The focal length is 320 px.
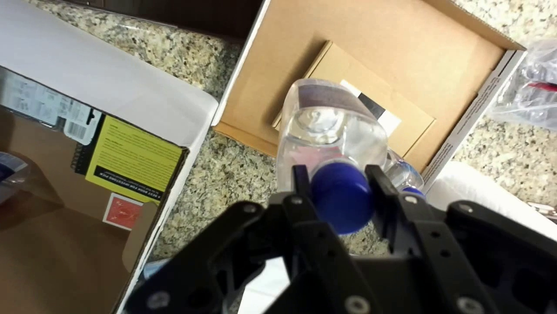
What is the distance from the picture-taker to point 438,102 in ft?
1.825

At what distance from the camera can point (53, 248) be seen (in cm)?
50.1

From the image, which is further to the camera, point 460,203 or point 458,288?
point 460,203

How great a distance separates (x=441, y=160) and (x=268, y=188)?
319 millimetres

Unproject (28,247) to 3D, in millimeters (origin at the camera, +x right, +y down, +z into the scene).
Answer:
(-381, 136, 482)

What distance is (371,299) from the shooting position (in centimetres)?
7.1

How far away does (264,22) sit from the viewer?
0.493 m

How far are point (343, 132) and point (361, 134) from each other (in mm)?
11

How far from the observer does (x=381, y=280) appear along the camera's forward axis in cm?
8.8

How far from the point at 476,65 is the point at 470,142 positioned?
0.140 meters

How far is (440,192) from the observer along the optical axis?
1.832 ft

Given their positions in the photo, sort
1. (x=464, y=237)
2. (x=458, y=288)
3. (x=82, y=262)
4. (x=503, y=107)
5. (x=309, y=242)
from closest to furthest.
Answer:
(x=458, y=288), (x=309, y=242), (x=464, y=237), (x=82, y=262), (x=503, y=107)

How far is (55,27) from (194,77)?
7.49 inches

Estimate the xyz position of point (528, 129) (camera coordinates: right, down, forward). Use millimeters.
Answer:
(460, -52, 592)

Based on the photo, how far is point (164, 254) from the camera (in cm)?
64.1

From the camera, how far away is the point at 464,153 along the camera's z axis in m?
0.600

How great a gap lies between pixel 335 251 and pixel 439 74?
1.772 ft

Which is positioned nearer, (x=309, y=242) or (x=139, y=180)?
(x=309, y=242)

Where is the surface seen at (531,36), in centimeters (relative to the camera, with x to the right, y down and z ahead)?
(41.2, -19.8, 52.5)

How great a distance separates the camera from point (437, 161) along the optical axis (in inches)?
23.00

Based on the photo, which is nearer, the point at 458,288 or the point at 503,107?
the point at 458,288

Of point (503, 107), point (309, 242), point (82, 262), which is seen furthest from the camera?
point (503, 107)

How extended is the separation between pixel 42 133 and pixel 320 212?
57.2cm
